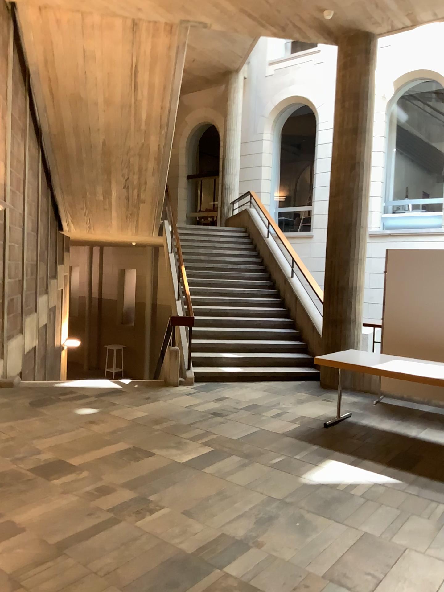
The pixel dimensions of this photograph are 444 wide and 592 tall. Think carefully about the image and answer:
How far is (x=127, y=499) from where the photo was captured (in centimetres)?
334

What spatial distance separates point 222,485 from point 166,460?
0.62 m

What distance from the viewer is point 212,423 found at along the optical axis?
16.3 feet

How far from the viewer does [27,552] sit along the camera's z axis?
107 inches

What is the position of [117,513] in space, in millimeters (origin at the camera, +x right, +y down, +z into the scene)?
(-657, 1426, 3150)

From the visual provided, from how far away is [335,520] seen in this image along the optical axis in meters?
3.16

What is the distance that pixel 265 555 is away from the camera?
275cm

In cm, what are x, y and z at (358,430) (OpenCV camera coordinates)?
(135, 138, 487)

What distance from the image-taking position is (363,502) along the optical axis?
3.42m

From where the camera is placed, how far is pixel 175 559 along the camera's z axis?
2678mm

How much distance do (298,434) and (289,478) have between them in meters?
0.97

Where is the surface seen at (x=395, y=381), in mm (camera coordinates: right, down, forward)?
(1633, 862, 4629)

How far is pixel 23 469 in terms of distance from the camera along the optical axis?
3719 mm

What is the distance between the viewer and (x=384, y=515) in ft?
10.6
